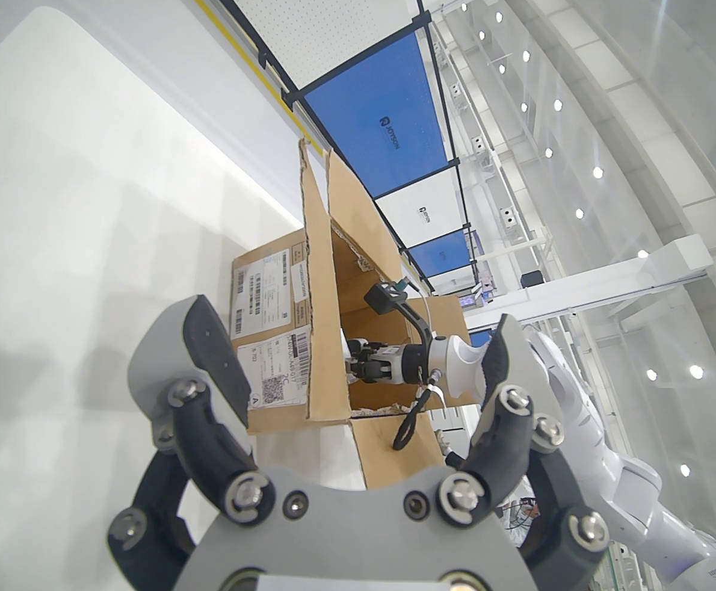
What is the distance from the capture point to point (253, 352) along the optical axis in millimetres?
335

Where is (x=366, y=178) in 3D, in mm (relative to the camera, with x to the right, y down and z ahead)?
(93, -1224, 3025)

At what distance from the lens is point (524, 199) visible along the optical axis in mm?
6279

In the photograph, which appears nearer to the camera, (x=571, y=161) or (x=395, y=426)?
(x=395, y=426)

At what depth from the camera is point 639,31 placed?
11.629 feet

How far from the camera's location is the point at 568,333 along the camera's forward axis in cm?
612.6

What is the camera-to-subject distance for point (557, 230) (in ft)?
18.930

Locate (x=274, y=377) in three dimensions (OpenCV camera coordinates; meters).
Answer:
(-0.091, 0.090, 0.310)

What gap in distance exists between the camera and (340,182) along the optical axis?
42.2 centimetres

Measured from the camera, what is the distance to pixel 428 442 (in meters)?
0.435

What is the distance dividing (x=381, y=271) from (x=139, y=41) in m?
1.536

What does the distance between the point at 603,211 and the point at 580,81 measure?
222.8cm

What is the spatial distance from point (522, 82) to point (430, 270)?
183.17 inches

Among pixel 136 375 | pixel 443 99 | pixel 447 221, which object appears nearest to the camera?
pixel 136 375

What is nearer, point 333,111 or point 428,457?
point 428,457

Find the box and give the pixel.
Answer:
(319,298)

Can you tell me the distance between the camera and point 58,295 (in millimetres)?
222

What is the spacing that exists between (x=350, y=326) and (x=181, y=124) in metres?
0.465
